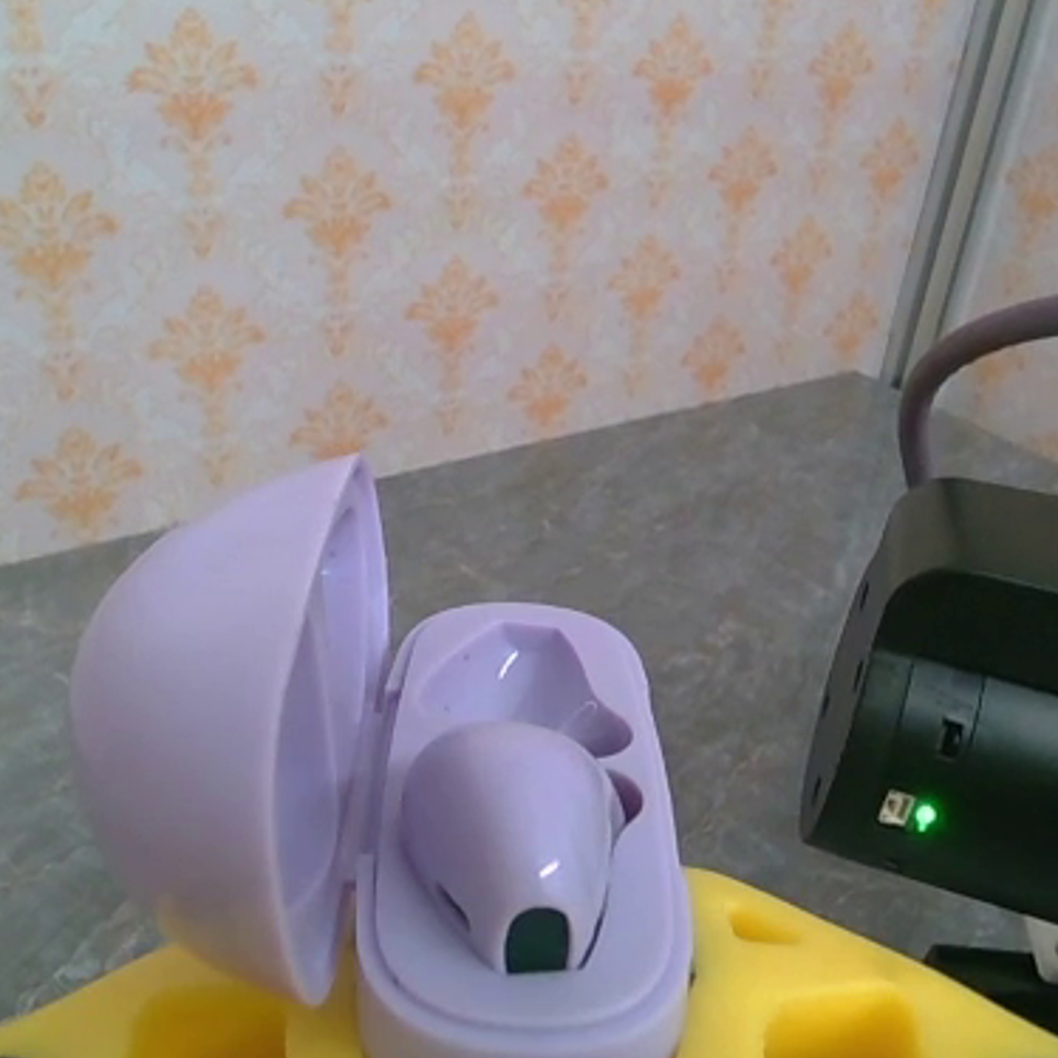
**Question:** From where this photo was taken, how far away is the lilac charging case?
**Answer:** 2 inches

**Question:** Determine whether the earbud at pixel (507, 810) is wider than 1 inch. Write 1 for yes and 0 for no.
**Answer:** 0

